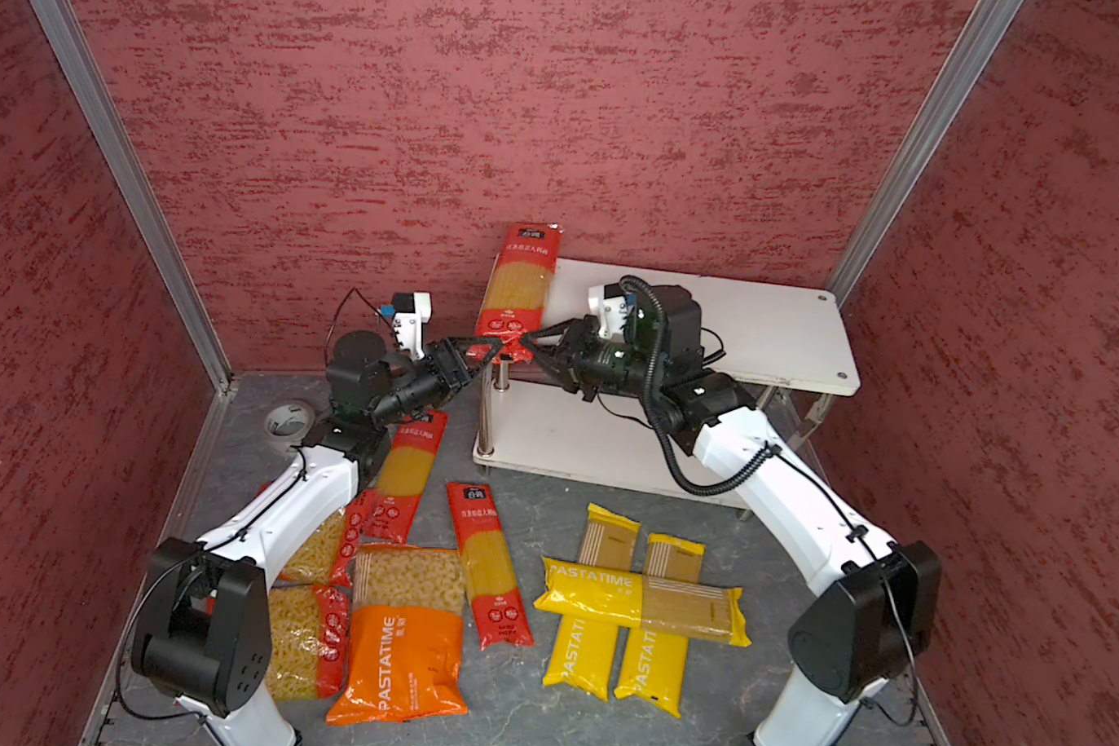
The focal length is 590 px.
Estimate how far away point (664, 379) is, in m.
0.618
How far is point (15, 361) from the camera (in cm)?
71.2
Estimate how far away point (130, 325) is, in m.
0.952
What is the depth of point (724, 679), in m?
0.858
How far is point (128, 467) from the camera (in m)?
0.944
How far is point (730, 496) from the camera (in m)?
0.976
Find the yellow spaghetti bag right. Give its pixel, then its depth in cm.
(652, 664), 84.7 cm
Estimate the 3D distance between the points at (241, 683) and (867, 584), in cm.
49.8
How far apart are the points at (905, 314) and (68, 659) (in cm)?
134.3
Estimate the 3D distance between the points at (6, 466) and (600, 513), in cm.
83.4
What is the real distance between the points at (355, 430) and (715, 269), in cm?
74.3
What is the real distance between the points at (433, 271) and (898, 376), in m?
0.788
